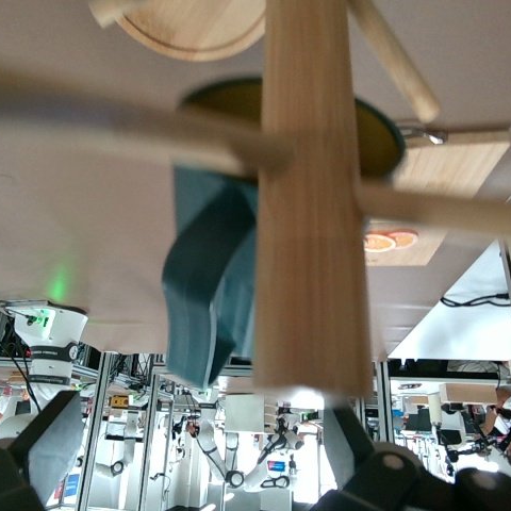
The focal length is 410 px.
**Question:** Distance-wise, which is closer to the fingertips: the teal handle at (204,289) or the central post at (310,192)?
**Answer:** the teal handle

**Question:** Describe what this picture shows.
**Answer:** An upside-down view of a table with a wooden peg stand in front of a teal mug, a board with orange slices nearby, and white robot arms in the background.

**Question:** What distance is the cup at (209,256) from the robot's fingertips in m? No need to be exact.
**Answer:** 0.07 metres

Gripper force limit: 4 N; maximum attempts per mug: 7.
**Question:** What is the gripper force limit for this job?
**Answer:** The gripper force limit is 4 N.

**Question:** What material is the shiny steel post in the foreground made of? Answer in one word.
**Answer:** Wood

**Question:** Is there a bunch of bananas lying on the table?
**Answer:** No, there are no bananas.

